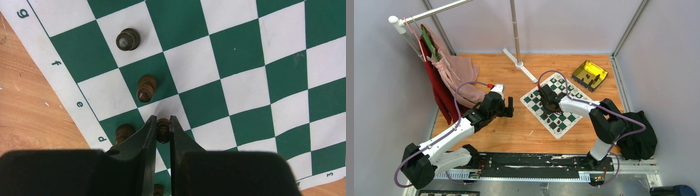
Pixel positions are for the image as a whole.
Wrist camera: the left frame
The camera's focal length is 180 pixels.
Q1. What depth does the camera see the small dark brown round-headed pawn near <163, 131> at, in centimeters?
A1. 13.6 centimeters

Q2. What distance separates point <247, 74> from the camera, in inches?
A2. 5.9 inches

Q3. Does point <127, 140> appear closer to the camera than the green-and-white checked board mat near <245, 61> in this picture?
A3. yes

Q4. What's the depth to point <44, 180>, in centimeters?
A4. 3.0 centimeters

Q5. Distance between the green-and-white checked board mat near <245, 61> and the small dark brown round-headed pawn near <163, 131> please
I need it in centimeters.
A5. 8.7 centimeters

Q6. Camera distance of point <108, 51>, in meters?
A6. 0.134 meters

